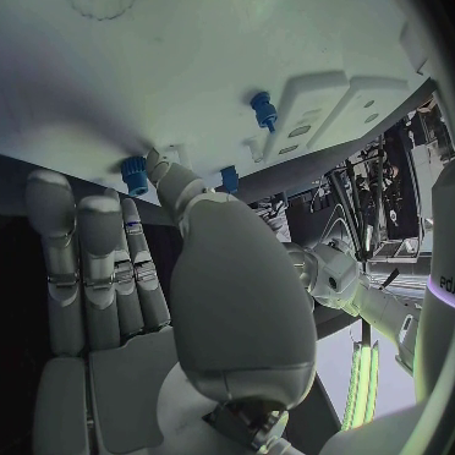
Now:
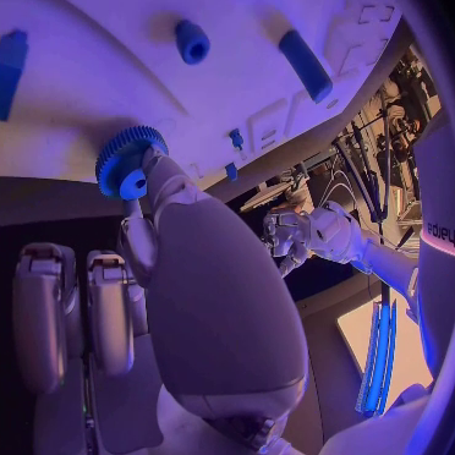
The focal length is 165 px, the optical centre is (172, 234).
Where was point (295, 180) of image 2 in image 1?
[274, 207]
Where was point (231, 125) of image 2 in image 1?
[264, 79]
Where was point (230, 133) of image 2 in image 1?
[255, 100]
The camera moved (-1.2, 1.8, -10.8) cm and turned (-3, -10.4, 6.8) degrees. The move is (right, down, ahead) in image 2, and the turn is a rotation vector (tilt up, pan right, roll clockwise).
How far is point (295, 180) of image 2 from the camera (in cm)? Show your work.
In image 1: (274, 207)
Lens distortion: too large to triangulate
Depth by eye ≈ 129.7 cm
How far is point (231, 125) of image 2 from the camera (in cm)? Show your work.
In image 1: (264, 79)
Lens distortion: too large to triangulate
Depth by eye ≈ 16.4 cm
